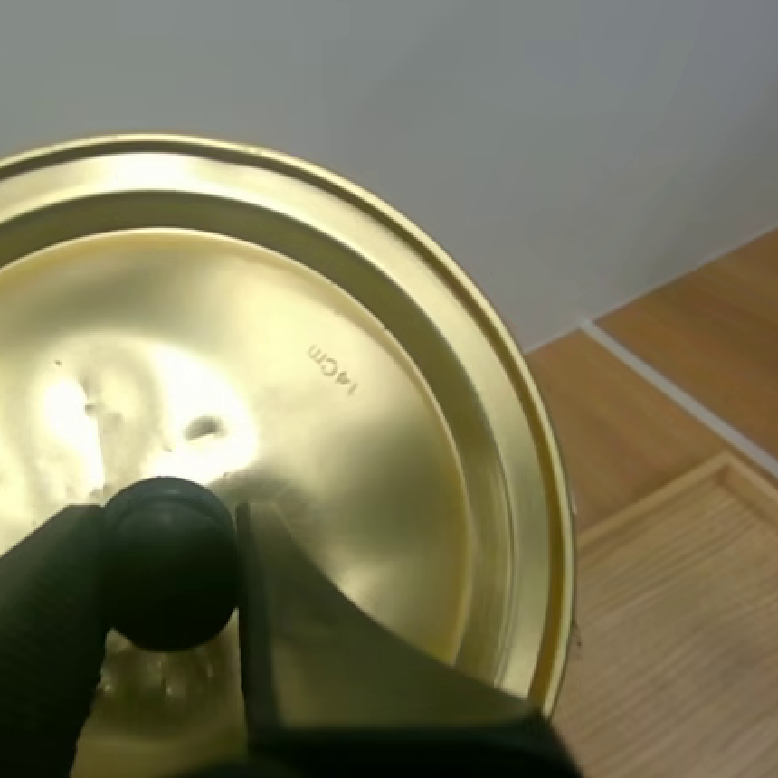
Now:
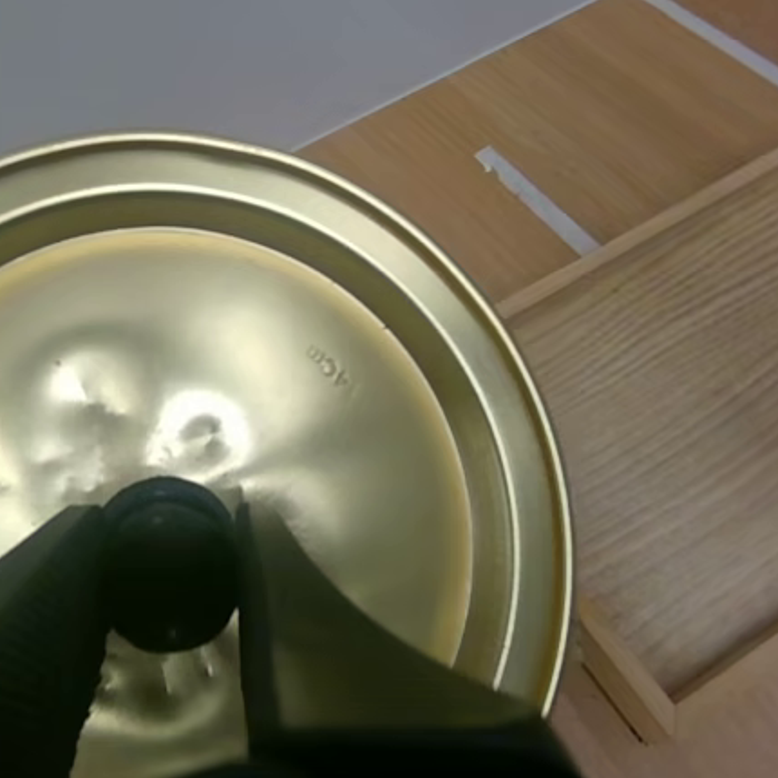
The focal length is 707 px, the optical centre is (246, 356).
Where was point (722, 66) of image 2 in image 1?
[653, 396]
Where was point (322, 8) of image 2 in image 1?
hidden
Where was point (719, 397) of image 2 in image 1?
[645, 676]
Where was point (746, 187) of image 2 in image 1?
[664, 504]
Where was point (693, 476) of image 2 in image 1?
[626, 742]
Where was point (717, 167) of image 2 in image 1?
[648, 481]
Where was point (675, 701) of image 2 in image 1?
out of view
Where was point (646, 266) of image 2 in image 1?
[591, 564]
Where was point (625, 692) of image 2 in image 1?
out of view
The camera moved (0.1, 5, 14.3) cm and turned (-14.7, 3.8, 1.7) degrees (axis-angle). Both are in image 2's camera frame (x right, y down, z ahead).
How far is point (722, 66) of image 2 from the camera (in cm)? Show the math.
In image 1: (653, 396)
Lens distortion: too large to triangulate
Estimated depth ≈ 39.3 cm
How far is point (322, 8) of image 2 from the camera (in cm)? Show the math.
In image 1: hidden, so can't triangulate
Estimated depth ≈ 38.6 cm
